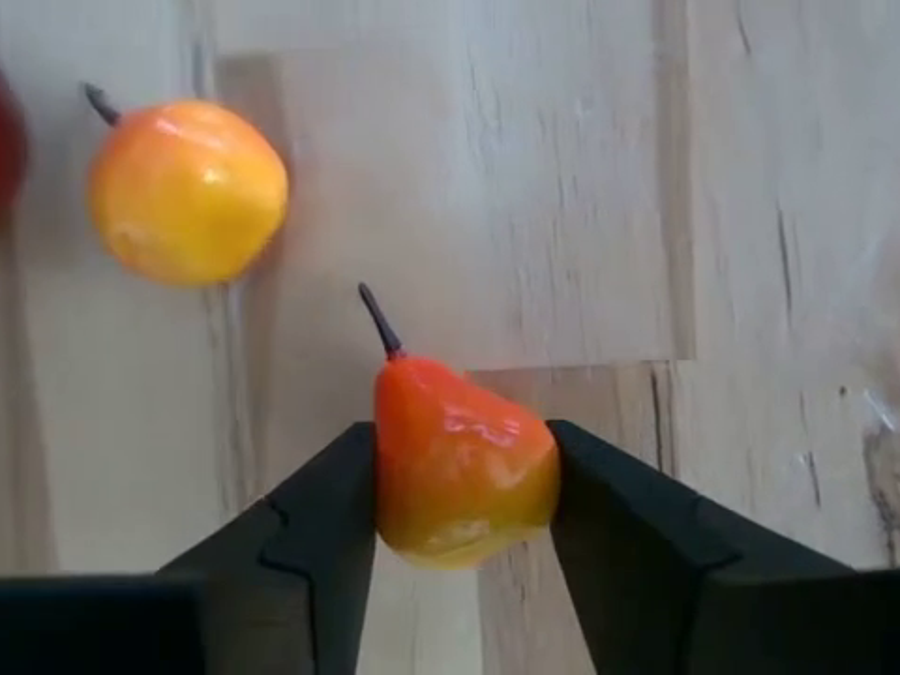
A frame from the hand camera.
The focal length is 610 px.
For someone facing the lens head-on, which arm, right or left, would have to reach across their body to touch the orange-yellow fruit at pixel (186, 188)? left
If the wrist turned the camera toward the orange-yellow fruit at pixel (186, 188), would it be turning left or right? left
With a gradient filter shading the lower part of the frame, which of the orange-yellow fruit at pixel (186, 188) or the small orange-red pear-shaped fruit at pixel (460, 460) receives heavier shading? the small orange-red pear-shaped fruit
